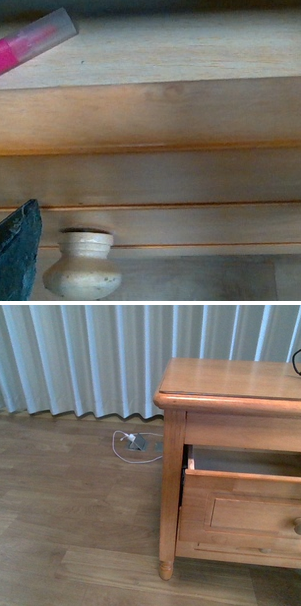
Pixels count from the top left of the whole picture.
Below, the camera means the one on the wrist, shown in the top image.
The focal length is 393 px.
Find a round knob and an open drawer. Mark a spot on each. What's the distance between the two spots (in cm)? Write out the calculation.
Round knob: at (84, 266), depth ≈ 10.8 cm
Open drawer: at (171, 117), depth ≈ 7.0 cm
Offset in the image plane ≈ 4.7 cm
Depth offset = 10.8 − 7.0 = 3.8 cm
Total distance = √(offset in the image plane² + depth offset²) = √(4.7² + 3.8²) = 6.0 cm
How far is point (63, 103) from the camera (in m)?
0.07
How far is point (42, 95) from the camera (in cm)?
7.5
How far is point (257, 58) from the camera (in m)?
0.20
